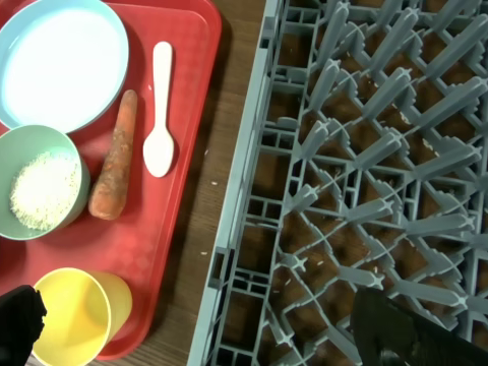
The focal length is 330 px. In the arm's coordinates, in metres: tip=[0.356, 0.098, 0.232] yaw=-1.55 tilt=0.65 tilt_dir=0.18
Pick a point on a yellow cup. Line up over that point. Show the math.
Yellow cup: pixel (81, 309)
Spot straight below the gripper: (220, 273)
Gap right in the image: about -0.135 m
Gap up in the image: about -0.038 m
Image right, in the arm's axes = (cos(yaw), sin(yaw)) = (cos(-1.55), sin(-1.55)) = (0.021, -1.000)
Image up, in the arm's axes = (-sin(yaw), cos(yaw)) = (1.000, 0.021)
Move = gap right * image right + gap up * image up = -0.135 * (0.021, -1.000) + (-0.038) * (1.000, 0.021) = (-0.041, 0.134) m
Goal = tip + move = (0.356, 0.098) + (-0.041, 0.134) = (0.315, 0.232) m
Length of the move = sqrt((-0.041)^2 + 0.134^2) = 0.140 m
Lined up already (within 0.02 m)? 0.140 >= 0.02, so no
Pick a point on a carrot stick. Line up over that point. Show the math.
Carrot stick: pixel (115, 157)
Spot straight below the gripper: (220, 273)
Gap right in the image: about -0.111 m
Gap up in the image: about 0.111 m
Image right, in the arm's axes = (cos(yaw), sin(yaw)) = (cos(-1.55), sin(-1.55)) = (0.021, -1.000)
Image up, in the arm's axes = (-sin(yaw), cos(yaw)) = (1.000, 0.021)
Move = gap right * image right + gap up * image up = -0.111 * (0.021, -1.000) + 0.111 * (1.000, 0.021) = (0.109, 0.113) m
Goal = tip + move = (0.356, 0.098) + (0.109, 0.113) = (0.465, 0.211) m
Length of the move = sqrt(0.109^2 + 0.113^2) = 0.157 m
Lined up already (within 0.02 m)? 0.157 >= 0.02, so no
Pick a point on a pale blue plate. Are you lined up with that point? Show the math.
Pale blue plate: pixel (57, 63)
Spot straight below the gripper: (220, 273)
Gap right in the image: about -0.202 m
Gap up in the image: about 0.241 m
Image right, in the arm's axes = (cos(yaw), sin(yaw)) = (cos(-1.55), sin(-1.55)) = (0.021, -1.000)
Image up, in the arm's axes = (-sin(yaw), cos(yaw)) = (1.000, 0.021)
Move = gap right * image right + gap up * image up = -0.202 * (0.021, -1.000) + 0.241 * (1.000, 0.021) = (0.237, 0.207) m
Goal = tip + move = (0.356, 0.098) + (0.237, 0.207) = (0.593, 0.305) m
Length of the move = sqrt(0.237^2 + 0.207^2) = 0.315 m
Lined up (within 0.02 m)? 0.315 >= 0.02, so no
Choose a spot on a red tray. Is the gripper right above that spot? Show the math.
Red tray: pixel (198, 93)
Spot straight below the gripper: (220, 273)
Gap right in the image: about -0.026 m
Gap up in the image: about 0.187 m
Image right, in the arm's axes = (cos(yaw), sin(yaw)) = (cos(-1.55), sin(-1.55)) = (0.021, -1.000)
Image up, in the arm's axes = (-sin(yaw), cos(yaw)) = (1.000, 0.021)
Move = gap right * image right + gap up * image up = -0.026 * (0.021, -1.000) + 0.187 * (1.000, 0.021) = (0.186, 0.030) m
Goal = tip + move = (0.356, 0.098) + (0.186, 0.030) = (0.542, 0.128) m
Length of the move = sqrt(0.186^2 + 0.030^2) = 0.188 m
Lined up (within 0.02 m)? 0.188 >= 0.02, so no
